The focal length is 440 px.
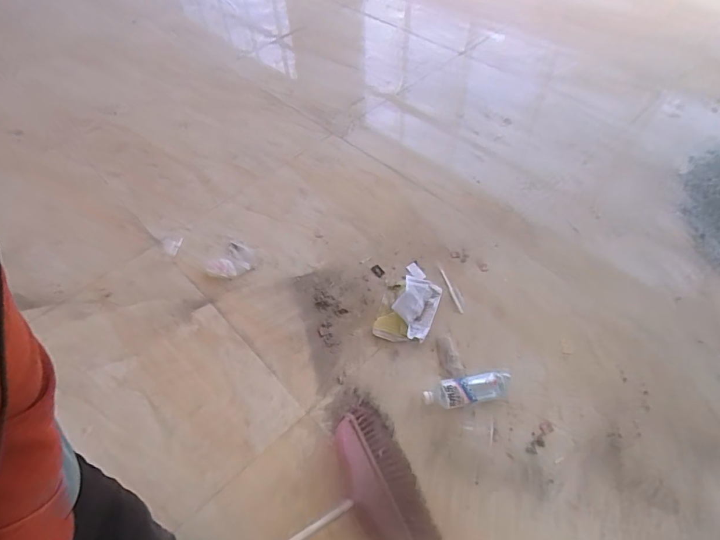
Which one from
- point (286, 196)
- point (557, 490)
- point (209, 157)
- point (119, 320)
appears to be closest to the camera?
point (557, 490)

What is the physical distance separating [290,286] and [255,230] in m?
0.272

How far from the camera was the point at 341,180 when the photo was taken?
5.140ft

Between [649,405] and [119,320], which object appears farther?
[119,320]

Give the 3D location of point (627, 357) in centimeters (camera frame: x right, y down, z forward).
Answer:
(66.1, 21.7, 113.6)

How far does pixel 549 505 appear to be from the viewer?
0.954 m

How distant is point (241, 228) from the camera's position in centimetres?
144.2

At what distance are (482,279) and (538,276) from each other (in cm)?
15.0

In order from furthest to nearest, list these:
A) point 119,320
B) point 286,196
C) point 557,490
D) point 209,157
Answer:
point 209,157
point 286,196
point 119,320
point 557,490

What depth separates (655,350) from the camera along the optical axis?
1.157 m

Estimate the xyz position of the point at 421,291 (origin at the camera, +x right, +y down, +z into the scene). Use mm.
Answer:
(167, 58, 1229)

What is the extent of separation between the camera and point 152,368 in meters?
1.153

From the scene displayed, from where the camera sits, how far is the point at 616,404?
42.30 inches

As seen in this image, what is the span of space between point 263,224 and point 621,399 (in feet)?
3.622

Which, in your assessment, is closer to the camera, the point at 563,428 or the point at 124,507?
the point at 124,507

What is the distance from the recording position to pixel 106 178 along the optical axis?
161.1 cm

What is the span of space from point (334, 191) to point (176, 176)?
59.7 centimetres

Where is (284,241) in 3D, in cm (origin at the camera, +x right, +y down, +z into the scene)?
(-24.4, -9.3, 139.7)

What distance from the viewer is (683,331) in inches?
46.80

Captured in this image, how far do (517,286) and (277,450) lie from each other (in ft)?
2.545

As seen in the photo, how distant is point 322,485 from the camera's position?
0.993m

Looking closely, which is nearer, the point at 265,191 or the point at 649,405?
the point at 649,405

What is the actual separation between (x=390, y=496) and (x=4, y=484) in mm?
780
